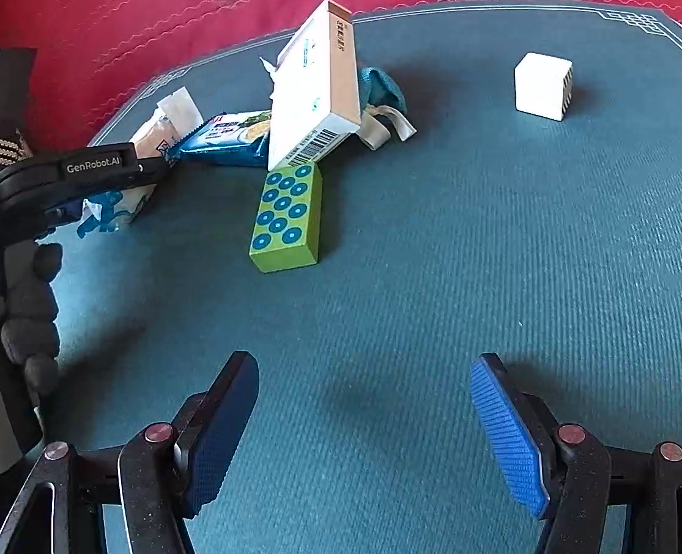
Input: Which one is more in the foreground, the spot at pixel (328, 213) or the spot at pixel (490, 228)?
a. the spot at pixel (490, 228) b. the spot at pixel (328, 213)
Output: a. the spot at pixel (490, 228)
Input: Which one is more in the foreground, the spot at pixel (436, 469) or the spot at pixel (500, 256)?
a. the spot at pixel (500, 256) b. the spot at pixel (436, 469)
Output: b. the spot at pixel (436, 469)
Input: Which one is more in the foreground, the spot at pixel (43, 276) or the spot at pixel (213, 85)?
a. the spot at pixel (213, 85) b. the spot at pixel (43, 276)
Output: b. the spot at pixel (43, 276)
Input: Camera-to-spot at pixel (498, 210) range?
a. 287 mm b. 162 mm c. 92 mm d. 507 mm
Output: b. 162 mm
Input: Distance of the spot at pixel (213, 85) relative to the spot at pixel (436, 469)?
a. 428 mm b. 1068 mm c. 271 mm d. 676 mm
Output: a. 428 mm
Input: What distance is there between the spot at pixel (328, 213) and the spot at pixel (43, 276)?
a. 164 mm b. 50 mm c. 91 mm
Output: a. 164 mm
